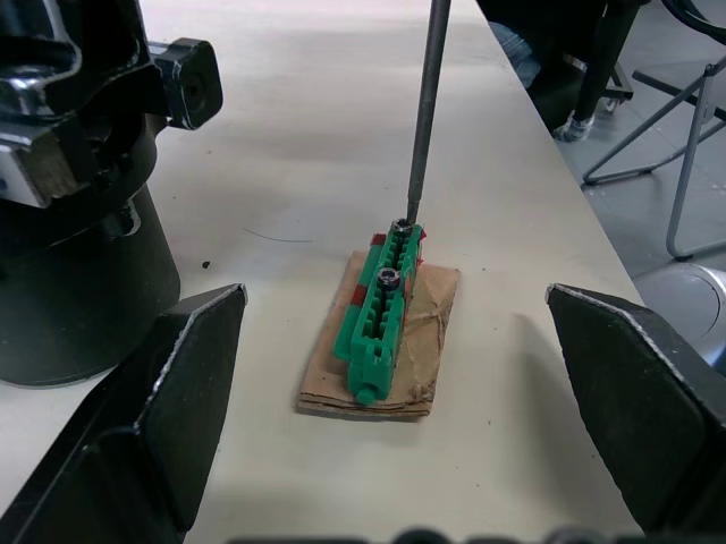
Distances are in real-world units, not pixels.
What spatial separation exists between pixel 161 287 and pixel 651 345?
0.327 ft

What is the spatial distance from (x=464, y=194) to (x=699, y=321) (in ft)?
0.702

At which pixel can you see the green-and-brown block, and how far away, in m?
(383, 322), 0.096 m

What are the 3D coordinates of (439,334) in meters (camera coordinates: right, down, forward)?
(0.018, 0.015, 0.105)

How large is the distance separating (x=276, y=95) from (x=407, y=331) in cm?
14.9

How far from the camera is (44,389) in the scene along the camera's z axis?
0.319 feet

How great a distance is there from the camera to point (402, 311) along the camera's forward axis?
0.320 feet

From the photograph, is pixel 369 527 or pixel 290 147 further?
pixel 290 147

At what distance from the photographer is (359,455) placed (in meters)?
0.089

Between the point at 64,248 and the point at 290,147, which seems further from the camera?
the point at 290,147

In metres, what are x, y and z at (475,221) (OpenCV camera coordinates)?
(0.036, -0.015, 0.145)

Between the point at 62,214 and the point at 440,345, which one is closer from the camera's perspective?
the point at 62,214

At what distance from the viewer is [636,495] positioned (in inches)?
2.68

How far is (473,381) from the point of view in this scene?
10.2 cm

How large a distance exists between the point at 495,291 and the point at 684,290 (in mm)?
241

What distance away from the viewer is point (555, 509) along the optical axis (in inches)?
3.24

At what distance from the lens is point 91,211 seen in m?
0.073

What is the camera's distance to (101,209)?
2.92 inches
